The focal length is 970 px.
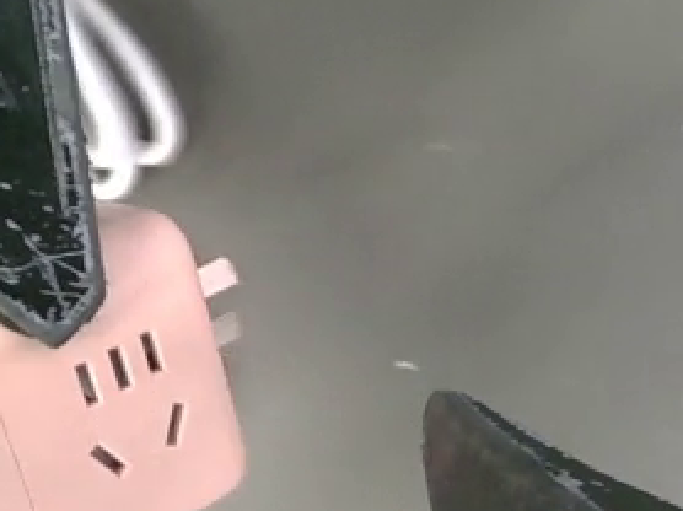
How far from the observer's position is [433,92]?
295 mm

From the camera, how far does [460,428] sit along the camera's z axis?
13.5 cm

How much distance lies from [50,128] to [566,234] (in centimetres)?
18.7

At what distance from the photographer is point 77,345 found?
14.7cm

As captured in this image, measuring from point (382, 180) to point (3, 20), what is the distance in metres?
0.176

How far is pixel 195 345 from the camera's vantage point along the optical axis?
157mm

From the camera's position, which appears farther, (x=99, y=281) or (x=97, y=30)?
(x=97, y=30)

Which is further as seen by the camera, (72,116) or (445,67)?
(445,67)

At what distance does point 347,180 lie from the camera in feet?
0.984

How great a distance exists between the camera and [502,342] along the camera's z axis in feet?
0.970

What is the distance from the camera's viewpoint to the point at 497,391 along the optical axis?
0.297 meters

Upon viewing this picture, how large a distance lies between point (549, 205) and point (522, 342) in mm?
41

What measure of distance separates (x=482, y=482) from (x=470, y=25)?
193mm

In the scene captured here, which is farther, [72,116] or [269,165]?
[269,165]

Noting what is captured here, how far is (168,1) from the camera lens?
0.305 m

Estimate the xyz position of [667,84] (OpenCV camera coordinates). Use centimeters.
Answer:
(8.8, -4.7, 28.5)

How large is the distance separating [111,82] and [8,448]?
170 millimetres

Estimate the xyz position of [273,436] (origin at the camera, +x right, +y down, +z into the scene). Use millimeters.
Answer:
(-22, 58, 308)

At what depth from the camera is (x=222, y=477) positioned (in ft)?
0.532

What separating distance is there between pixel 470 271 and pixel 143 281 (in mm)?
160

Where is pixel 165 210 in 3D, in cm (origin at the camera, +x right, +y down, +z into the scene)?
(-5.7, -1.5, 30.9)
